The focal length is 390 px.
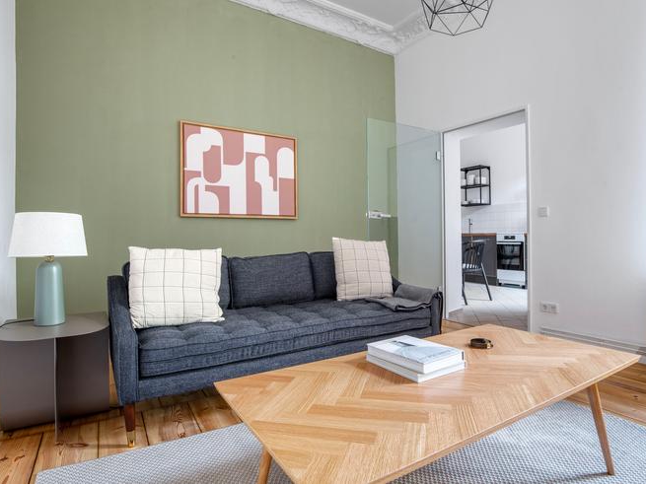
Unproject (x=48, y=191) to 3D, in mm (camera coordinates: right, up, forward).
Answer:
(-2008, 369, 2920)

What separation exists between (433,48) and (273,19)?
1710 millimetres

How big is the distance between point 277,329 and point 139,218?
1.80m

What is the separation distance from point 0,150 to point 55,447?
1.84m

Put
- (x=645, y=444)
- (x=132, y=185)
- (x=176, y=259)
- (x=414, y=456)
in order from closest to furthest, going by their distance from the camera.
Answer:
1. (x=414, y=456)
2. (x=645, y=444)
3. (x=176, y=259)
4. (x=132, y=185)

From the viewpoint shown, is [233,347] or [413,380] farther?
[233,347]

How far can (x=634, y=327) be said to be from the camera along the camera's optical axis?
8.55 feet

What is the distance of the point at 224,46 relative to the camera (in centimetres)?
360

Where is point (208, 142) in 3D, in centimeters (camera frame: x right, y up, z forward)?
(-101, 89, 349)

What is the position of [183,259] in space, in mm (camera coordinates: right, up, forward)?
(-802, -103, 2271)

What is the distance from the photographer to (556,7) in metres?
3.05

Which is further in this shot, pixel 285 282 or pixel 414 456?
pixel 285 282

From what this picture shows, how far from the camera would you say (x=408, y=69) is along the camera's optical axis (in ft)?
14.7

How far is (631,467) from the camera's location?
141cm

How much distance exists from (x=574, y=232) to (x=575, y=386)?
220cm

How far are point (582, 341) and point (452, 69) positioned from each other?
2819 millimetres

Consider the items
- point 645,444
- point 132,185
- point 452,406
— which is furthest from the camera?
point 132,185

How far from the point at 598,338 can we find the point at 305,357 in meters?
2.23

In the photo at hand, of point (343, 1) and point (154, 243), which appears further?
point (343, 1)

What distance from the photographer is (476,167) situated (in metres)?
7.27

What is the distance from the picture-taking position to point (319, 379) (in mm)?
1310

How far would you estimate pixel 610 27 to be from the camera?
271cm

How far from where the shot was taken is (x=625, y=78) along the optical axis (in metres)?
2.63
